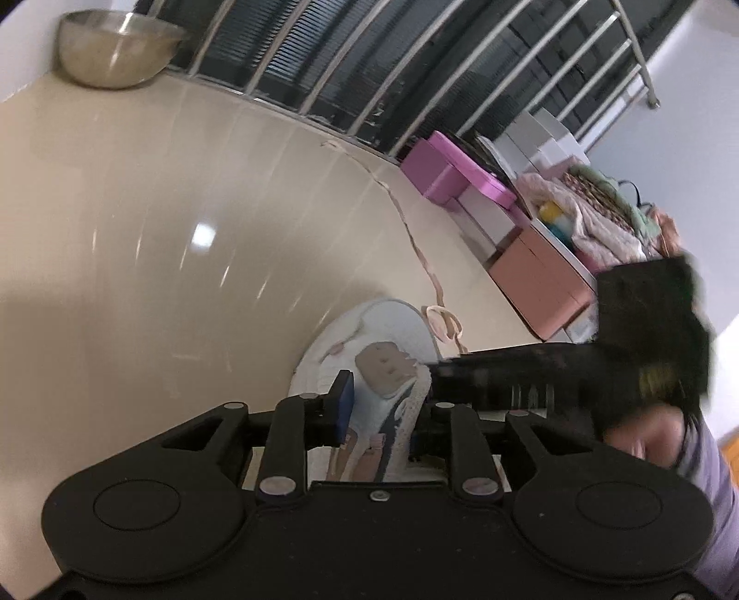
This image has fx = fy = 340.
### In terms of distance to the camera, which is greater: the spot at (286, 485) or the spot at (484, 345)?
the spot at (484, 345)

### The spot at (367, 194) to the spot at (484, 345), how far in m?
about 0.307 metres

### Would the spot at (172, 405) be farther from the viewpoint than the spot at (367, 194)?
nope

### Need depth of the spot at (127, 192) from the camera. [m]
about 0.227 metres

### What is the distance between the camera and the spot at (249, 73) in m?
about 0.539 metres

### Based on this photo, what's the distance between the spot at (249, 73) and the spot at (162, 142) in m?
about 0.363 metres

